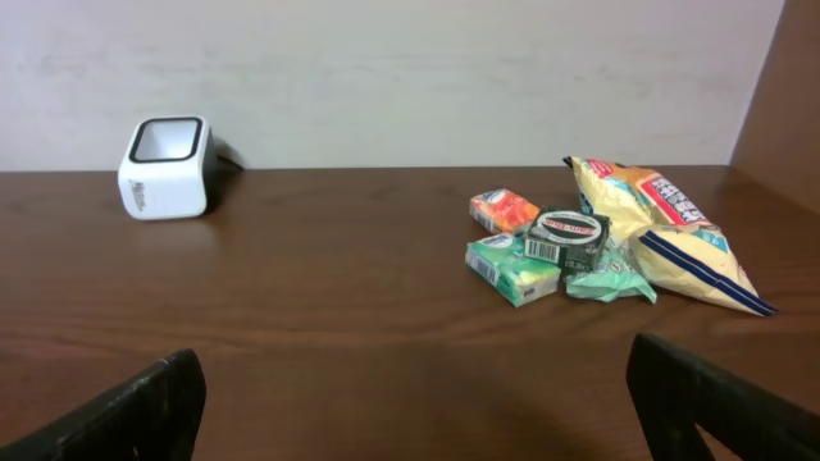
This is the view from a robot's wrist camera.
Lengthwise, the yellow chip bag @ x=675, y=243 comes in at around 19 cm.
